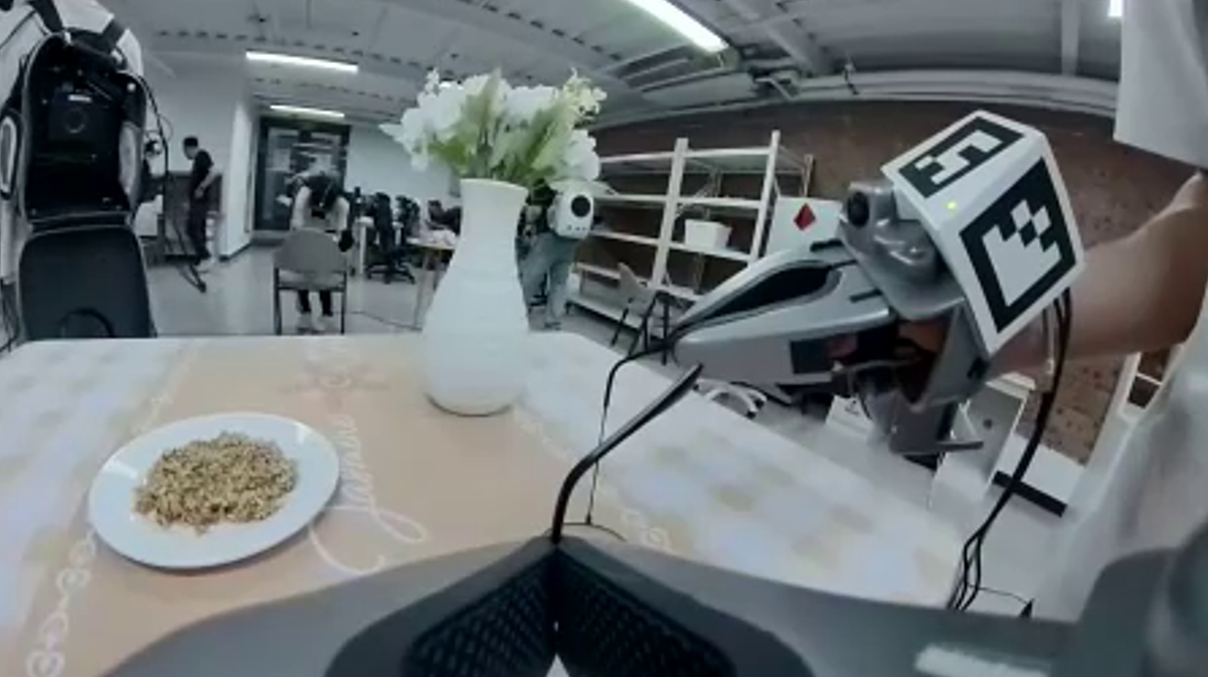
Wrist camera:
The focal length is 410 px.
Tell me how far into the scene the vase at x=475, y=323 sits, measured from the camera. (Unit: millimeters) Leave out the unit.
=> 334
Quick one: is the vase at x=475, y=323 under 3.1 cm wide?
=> no
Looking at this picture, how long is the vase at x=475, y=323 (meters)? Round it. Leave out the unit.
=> 0.20
